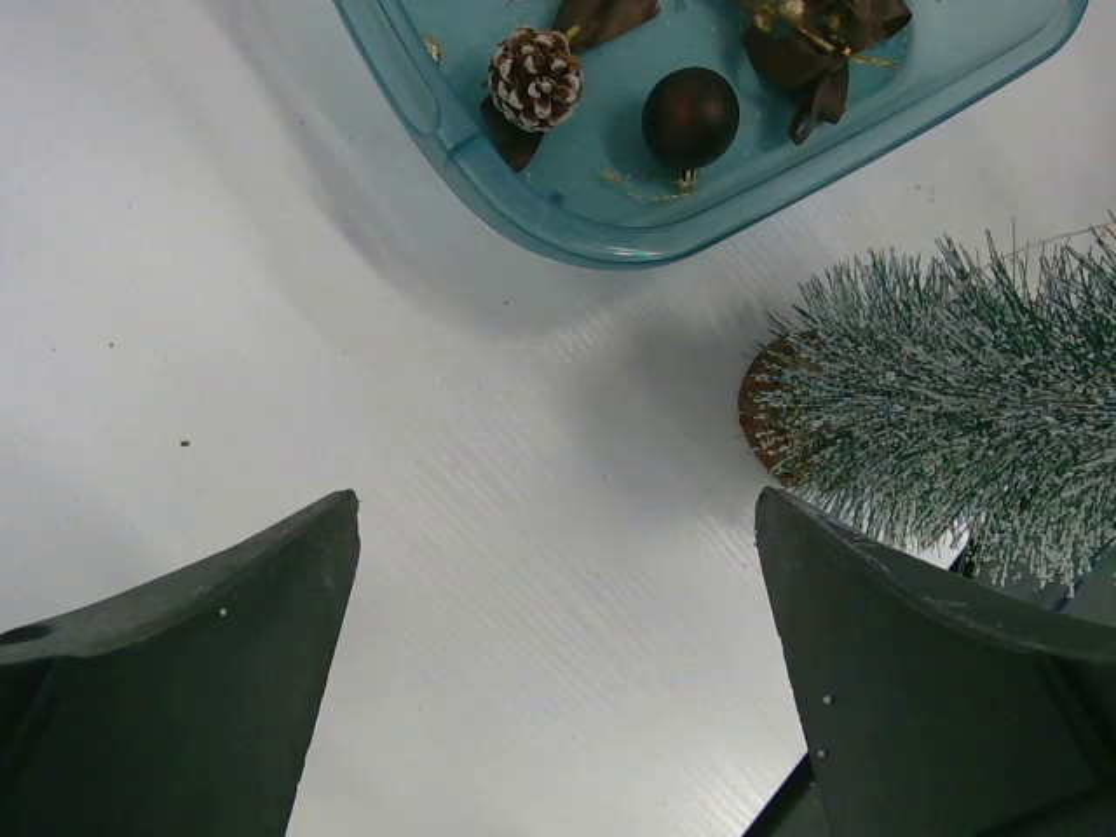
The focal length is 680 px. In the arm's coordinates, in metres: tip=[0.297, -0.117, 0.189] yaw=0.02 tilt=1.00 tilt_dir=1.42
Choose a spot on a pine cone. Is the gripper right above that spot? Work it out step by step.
Pine cone: at (532, 82)
Where the gripper would land: (463, 496)
Error right in the picture ≈ 0.025 m
Error up in the picture ≈ 0.185 m
Picture right, in the arm's axes = (cos(yaw), sin(yaw)) = (cos(0.02), sin(0.02)) = (1.000, 0.020)
Picture up, in the arm's axes = (-sin(yaw), cos(yaw)) = (-0.020, 1.000)
Move = error right · picture right + error up · picture up = 0.025 · (1.000, 0.020) + 0.185 · (-0.020, 1.000) = (0.021, 0.185) m
Target = tip + move = (0.297, -0.117) + (0.021, 0.185) = (0.318, 0.068) m
Length of the move = √(0.021² + 0.185²) = 0.186 m
Lined up (within 0.02 m)? 0.186 ≥ 0.02, so no
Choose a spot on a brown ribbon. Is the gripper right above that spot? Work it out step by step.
Brown ribbon: at (792, 61)
Where the gripper would land: (463, 496)
Error right in the picture ≈ 0.169 m
Error up in the picture ≈ 0.228 m
Picture right, in the arm's axes = (cos(yaw), sin(yaw)) = (cos(0.02), sin(0.02)) = (1.000, 0.020)
Picture up, in the arm's axes = (-sin(yaw), cos(yaw)) = (-0.020, 1.000)
Move = error right · picture right + error up · picture up = 0.169 · (1.000, 0.020) + 0.228 · (-0.020, 1.000) = (0.164, 0.231) m
Target = tip + move = (0.297, -0.117) + (0.164, 0.231) = (0.461, 0.114) m
Length of the move = √(0.164² + 0.231²) = 0.283 m
Lined up (within 0.02 m)? 0.283 ≥ 0.02, so no
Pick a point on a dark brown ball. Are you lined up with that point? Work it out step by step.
Dark brown ball: at (691, 112)
Where the gripper would land: (463, 496)
Error right in the picture ≈ 0.101 m
Error up in the picture ≈ 0.180 m
Picture right, in the arm's axes = (cos(yaw), sin(yaw)) = (cos(0.02), sin(0.02)) = (1.000, 0.020)
Picture up, in the arm's axes = (-sin(yaw), cos(yaw)) = (-0.020, 1.000)
Move = error right · picture right + error up · picture up = 0.101 · (1.000, 0.020) + 0.180 · (-0.020, 1.000) = (0.097, 0.182) m
Target = tip + move = (0.297, -0.117) + (0.097, 0.182) = (0.394, 0.065) m
Length of the move = √(0.097² + 0.182²) = 0.206 m
Lined up (within 0.02 m)? 0.206 ≥ 0.02, so no
